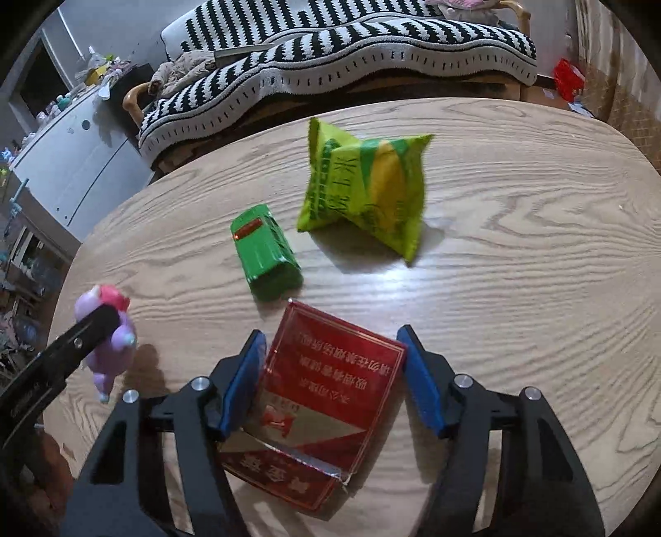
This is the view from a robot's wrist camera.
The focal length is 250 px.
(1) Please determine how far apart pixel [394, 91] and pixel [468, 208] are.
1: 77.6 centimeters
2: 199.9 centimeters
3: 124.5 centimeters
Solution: 1: 77.6 centimeters
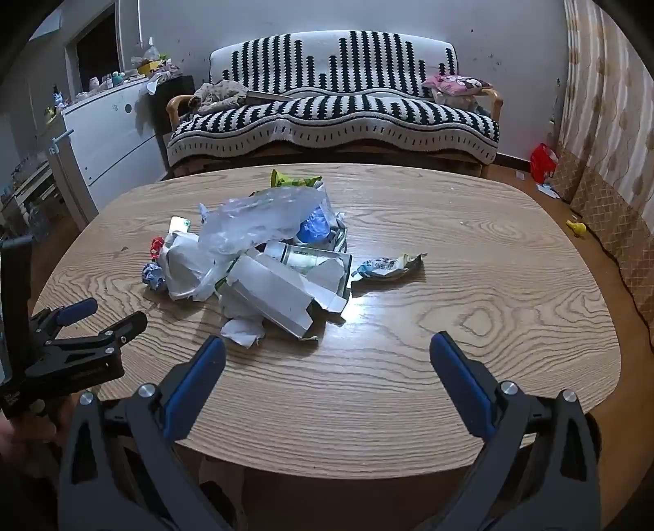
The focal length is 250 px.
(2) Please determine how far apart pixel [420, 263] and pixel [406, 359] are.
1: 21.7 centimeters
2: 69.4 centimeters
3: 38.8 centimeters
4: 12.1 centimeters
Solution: 4: 12.1 centimeters
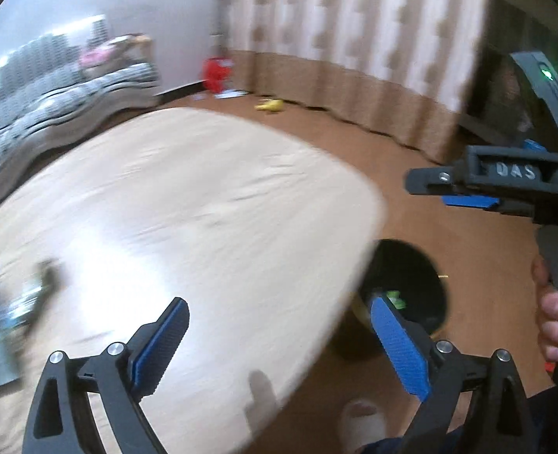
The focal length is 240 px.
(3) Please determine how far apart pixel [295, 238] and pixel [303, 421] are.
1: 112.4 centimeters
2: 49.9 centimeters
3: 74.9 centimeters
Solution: 2: 49.9 centimeters
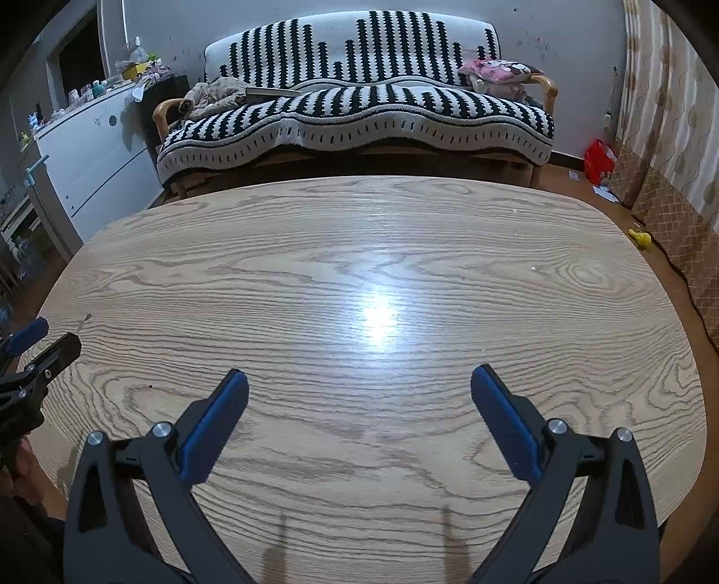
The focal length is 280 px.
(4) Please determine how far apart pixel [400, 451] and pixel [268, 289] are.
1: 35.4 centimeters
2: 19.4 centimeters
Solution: 2: 19.4 centimeters
